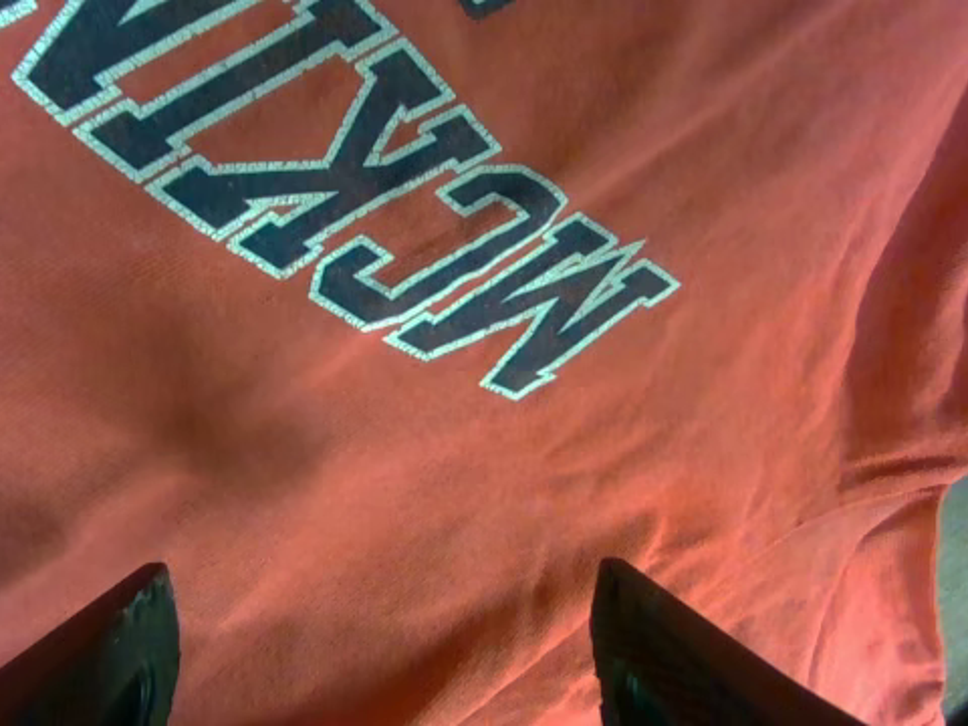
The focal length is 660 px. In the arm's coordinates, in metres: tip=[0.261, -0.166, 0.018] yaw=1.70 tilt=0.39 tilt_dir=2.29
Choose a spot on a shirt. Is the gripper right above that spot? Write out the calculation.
Shirt: pixel (345, 464)
Where the gripper would land: (335, 514)
Error right in the picture ≈ 0.002 m
Error up in the picture ≈ 0.010 m
Picture right, in the arm's axes = (cos(yaw), sin(yaw)) = (cos(1.70), sin(1.70)) = (-0.129, 0.992)
Picture up, in the arm's axes = (-sin(yaw), cos(yaw)) = (-0.992, -0.129)
Move = error right * picture right + error up * picture up = 0.002 * (-0.129, 0.992) + 0.010 * (-0.992, -0.129) = (-0.010, 0.001) m
New position = tip + move = (0.261, -0.166) + (-0.010, 0.001) = (0.251, -0.165) m
Distance to move = sqrt((-0.010)^2 + 0.001^2) = 0.010 m
Lined up (within 0.02 m)? 0.010 < 0.02, so yes
